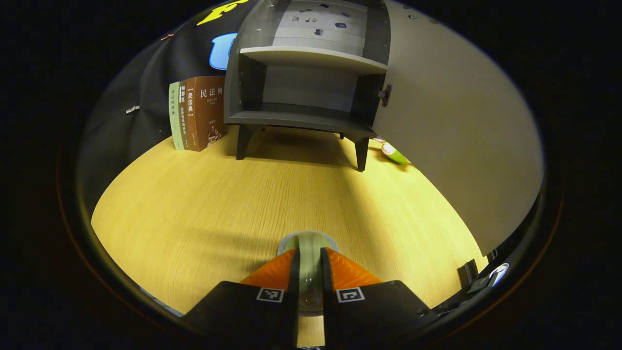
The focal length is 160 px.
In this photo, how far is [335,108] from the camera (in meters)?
0.516

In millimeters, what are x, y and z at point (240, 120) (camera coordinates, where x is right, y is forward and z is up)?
(-146, 288, 137)

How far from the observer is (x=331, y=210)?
27.8cm

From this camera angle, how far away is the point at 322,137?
0.577 metres

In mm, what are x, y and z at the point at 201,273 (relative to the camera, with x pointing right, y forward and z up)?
(-147, 134, -150)

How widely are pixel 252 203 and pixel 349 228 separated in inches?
7.02

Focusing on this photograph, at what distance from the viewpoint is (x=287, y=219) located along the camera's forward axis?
248 millimetres

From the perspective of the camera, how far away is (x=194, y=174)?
30.1 centimetres

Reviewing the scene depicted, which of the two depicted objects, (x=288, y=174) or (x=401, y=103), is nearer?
(x=401, y=103)

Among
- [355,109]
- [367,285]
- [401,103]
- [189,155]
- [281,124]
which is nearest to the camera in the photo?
[367,285]

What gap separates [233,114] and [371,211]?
38.6 cm

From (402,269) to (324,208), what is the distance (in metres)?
0.192

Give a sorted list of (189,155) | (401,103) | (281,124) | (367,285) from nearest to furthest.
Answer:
1. (367,285)
2. (401,103)
3. (281,124)
4. (189,155)

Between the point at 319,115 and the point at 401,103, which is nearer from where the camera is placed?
the point at 401,103

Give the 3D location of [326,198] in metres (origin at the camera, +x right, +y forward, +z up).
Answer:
(0.035, 0.304, -0.047)

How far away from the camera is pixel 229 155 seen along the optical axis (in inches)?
15.29

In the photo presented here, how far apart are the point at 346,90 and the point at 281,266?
59.6 centimetres

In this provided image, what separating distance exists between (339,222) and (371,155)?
34.8 centimetres

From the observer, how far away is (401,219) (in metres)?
0.275

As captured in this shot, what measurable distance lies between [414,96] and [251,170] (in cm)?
37.6

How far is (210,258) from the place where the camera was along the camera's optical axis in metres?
0.160

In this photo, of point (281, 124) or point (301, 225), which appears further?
point (281, 124)

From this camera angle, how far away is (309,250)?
128 mm
